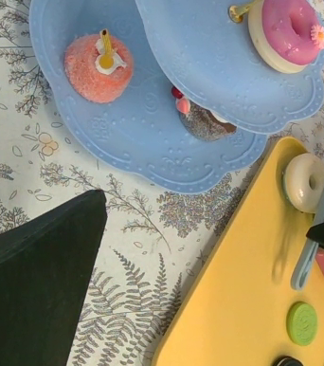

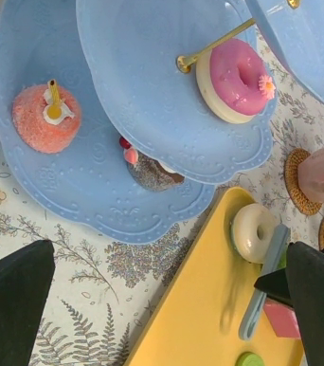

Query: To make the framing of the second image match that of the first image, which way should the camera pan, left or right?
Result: left
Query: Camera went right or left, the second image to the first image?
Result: left
